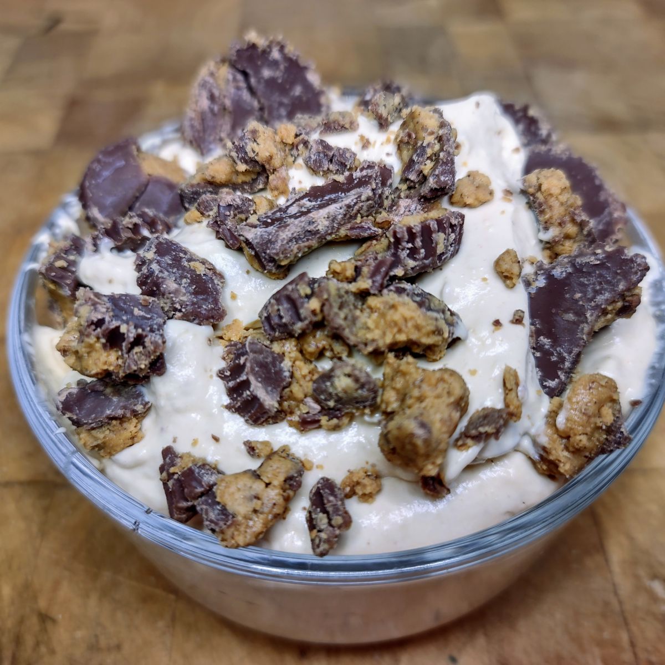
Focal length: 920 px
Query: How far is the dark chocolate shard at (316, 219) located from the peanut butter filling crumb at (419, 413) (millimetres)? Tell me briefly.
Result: Around 45 mm, point to point.
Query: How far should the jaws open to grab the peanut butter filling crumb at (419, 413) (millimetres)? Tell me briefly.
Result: Somewhere near 18 mm.
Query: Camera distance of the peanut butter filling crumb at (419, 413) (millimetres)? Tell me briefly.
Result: Depth: 159 mm.
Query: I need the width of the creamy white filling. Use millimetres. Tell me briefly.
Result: About 115 mm.
